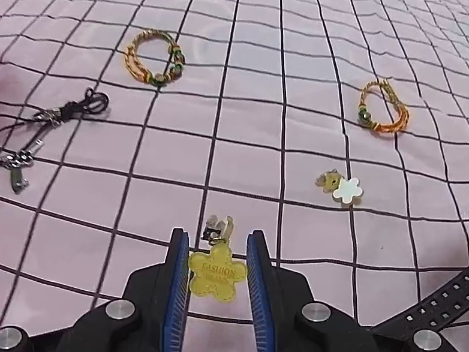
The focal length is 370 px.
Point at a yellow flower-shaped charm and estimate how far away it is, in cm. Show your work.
Position in the image: (216, 271)
Endpoints: (217, 241), (217, 299)
Size in the image = 299 - 241 = 58 px
Actual size: about 2.0 cm
Distance from the camera = focal length * actual size / size in the image = 370 * 2.0 / 58 = 12.8 cm
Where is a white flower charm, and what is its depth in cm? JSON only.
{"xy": [349, 190], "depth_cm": 22.8}
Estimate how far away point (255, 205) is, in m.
0.22
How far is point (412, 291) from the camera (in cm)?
19.0
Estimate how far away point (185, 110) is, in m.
0.26
